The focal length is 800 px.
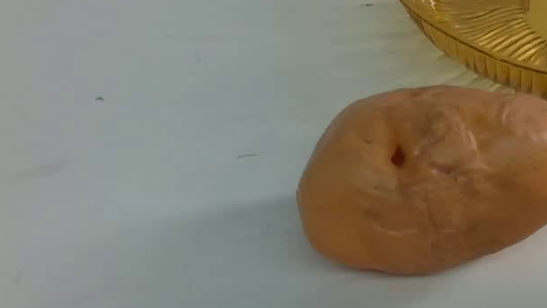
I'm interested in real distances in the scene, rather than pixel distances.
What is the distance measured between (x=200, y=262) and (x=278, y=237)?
0.098 feet

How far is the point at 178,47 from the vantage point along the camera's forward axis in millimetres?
398

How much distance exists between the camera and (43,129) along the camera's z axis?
0.35 meters

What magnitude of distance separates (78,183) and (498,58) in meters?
0.17

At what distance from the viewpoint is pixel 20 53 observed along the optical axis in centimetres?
40.1

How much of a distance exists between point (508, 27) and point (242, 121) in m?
0.14

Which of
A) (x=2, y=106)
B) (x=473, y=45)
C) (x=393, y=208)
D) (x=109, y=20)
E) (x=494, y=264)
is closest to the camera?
(x=393, y=208)

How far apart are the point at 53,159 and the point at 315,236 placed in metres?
0.13

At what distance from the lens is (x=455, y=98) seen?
253 millimetres

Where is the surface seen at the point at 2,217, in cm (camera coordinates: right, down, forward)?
(-10.2, 2.4, 31.7)

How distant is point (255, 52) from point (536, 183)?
181 millimetres

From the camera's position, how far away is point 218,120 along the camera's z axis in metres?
0.35

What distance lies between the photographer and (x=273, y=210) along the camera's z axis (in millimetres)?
309

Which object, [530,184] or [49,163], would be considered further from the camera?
[49,163]

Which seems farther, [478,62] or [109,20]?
[109,20]

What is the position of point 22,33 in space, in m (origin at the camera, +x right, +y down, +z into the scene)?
(-0.122, -0.059, 0.413)

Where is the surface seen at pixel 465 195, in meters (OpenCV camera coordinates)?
(0.058, 0.013, 0.239)

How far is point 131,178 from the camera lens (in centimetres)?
32.8

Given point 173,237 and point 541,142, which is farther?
point 173,237

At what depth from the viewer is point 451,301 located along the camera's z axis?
26.9 centimetres

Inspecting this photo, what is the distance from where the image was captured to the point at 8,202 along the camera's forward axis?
323 millimetres

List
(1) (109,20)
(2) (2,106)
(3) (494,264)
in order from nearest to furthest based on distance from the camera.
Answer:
(3) (494,264) → (2) (2,106) → (1) (109,20)

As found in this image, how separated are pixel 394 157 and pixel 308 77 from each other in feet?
0.45
